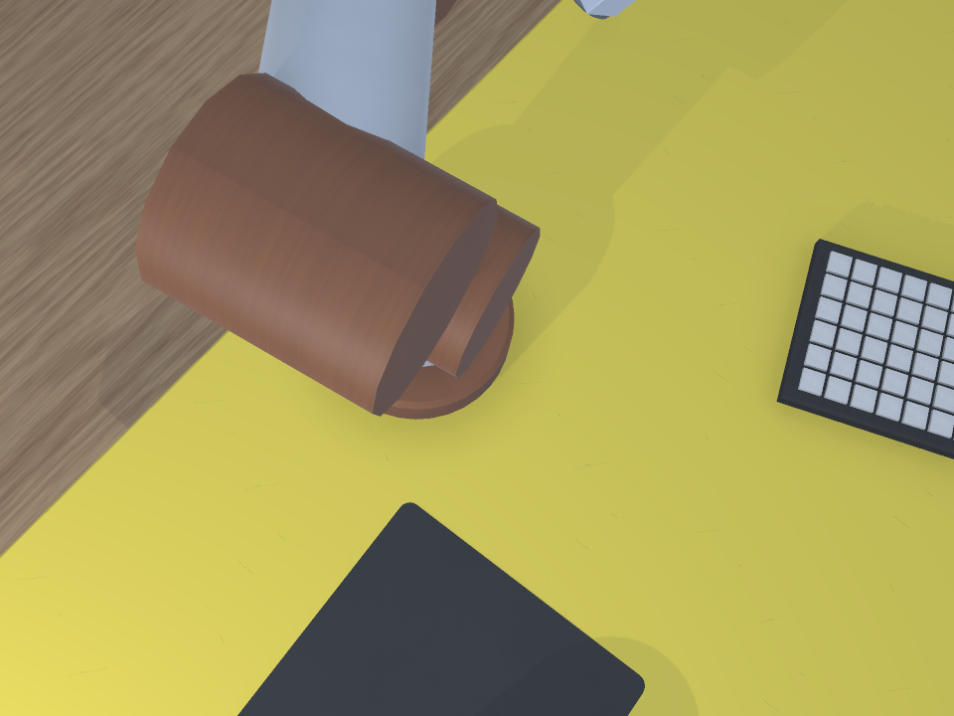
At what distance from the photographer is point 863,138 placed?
2.752 ft

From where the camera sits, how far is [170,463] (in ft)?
2.389

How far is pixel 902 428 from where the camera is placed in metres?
0.754

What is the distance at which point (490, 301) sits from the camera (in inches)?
23.45

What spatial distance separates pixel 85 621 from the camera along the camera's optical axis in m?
0.694

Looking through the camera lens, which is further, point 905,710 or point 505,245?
point 905,710

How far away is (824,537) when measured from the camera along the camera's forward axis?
74.1 cm

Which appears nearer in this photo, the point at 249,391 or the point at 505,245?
the point at 505,245

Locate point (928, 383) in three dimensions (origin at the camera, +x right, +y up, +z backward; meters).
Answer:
(0.322, -0.018, -0.762)

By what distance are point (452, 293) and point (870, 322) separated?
0.431 metres

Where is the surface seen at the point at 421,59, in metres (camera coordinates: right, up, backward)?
(-0.025, 0.135, -0.482)

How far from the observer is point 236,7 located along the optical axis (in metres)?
1.735

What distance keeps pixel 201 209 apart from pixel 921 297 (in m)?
0.572

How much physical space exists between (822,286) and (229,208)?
51.4cm

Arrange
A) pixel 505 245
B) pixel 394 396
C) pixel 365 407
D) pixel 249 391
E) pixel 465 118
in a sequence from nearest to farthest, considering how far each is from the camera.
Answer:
1. pixel 365 407
2. pixel 394 396
3. pixel 505 245
4. pixel 249 391
5. pixel 465 118

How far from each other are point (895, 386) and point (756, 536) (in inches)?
5.83

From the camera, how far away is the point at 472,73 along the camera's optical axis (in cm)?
172.5

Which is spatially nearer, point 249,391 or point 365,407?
point 365,407

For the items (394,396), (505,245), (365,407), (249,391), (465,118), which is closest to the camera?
(365,407)

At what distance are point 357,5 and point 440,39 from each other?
4.348 ft

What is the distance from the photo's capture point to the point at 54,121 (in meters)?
1.653

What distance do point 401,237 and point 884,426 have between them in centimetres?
48.4

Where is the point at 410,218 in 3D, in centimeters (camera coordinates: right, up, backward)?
(-2.5, 5.2, -40.0)
